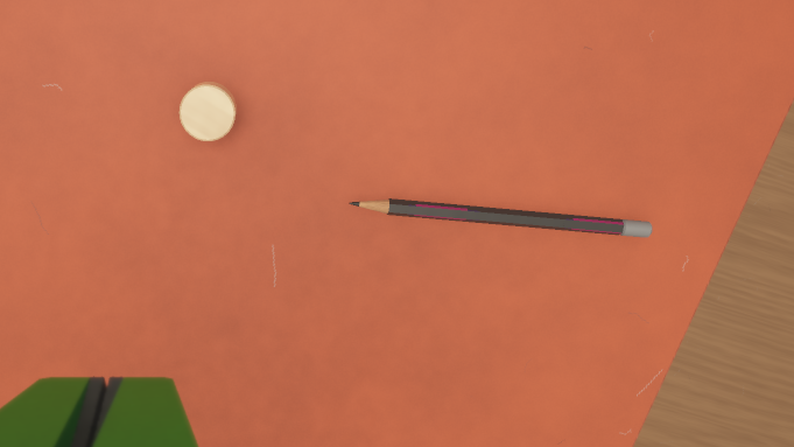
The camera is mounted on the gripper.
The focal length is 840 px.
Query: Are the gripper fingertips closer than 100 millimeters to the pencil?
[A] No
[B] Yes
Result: [A] No
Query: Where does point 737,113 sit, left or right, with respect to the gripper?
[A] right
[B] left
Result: [A] right
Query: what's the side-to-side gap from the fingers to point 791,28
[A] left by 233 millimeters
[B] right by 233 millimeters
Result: [B] right by 233 millimeters
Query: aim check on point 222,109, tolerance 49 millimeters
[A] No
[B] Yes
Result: [A] No
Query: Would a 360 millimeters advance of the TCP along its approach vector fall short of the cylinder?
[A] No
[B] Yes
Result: [A] No
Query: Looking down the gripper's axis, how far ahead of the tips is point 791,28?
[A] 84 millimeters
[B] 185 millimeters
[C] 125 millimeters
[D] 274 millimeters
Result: [D] 274 millimeters
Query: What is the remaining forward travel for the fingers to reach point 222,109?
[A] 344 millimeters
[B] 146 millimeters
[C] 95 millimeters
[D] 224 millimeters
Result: [D] 224 millimeters
